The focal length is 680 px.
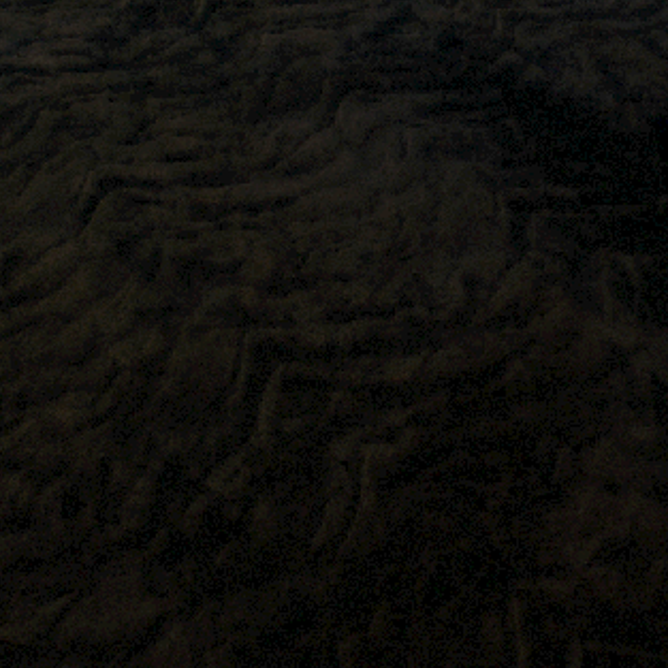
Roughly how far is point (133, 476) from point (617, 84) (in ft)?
11.1

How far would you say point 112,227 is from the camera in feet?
10.5

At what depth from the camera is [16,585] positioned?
217 cm

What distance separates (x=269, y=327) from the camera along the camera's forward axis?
2.74 metres

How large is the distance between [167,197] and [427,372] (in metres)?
1.61

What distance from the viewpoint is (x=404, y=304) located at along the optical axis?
2800 mm

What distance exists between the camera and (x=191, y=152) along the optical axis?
11.8 feet

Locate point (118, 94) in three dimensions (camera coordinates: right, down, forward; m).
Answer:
(-1.18, -1.34, 4.00)

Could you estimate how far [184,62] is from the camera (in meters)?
4.19

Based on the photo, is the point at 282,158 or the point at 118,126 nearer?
the point at 282,158

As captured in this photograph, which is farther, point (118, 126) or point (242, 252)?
point (118, 126)

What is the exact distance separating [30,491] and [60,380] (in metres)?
0.47

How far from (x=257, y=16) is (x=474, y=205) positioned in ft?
7.68

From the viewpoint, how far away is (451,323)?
268 centimetres

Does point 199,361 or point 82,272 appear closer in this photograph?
point 199,361

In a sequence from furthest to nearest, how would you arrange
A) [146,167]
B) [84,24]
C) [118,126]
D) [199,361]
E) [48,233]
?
[84,24] > [118,126] > [146,167] > [48,233] > [199,361]

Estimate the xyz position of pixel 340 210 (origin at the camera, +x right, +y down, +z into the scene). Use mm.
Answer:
(44, -586, 3237)

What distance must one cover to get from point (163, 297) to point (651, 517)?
2.03m

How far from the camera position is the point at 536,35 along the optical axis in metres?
4.26

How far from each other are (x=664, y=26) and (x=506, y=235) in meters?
2.45

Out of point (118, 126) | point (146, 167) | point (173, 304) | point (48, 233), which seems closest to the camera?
point (173, 304)

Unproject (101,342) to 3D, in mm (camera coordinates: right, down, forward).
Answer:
(-887, 31, 2782)

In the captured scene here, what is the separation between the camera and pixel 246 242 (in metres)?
3.09
